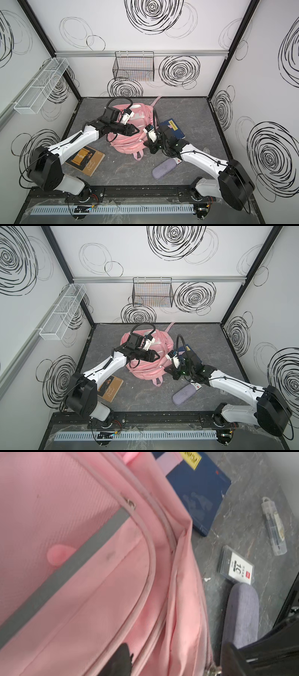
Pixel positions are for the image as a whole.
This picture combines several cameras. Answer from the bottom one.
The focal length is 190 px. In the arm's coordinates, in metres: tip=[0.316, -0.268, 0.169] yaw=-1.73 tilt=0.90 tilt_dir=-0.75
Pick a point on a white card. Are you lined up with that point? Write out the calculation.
White card: pixel (236, 567)
Going straight down, the gripper lands at: (132, 634)
Error right in the image ≈ 0.252 m
Error up in the image ≈ 0.071 m
Image right, in the arm's axes = (cos(yaw), sin(yaw)) = (cos(-1.73), sin(-1.73)) = (-0.159, -0.987)
Image up, in the arm's axes = (-sin(yaw), cos(yaw)) = (0.987, -0.159)
Move = error right × image right + error up × image up = 0.252 × (-0.159, -0.987) + 0.071 × (0.987, -0.159) = (0.030, -0.260) m
New position = tip + move = (0.316, -0.268) + (0.030, -0.260) = (0.346, -0.528) m
Distance to move = √(0.030² + (-0.260)²) = 0.262 m
Lined up (within 0.02 m)? 0.262 ≥ 0.02, so no
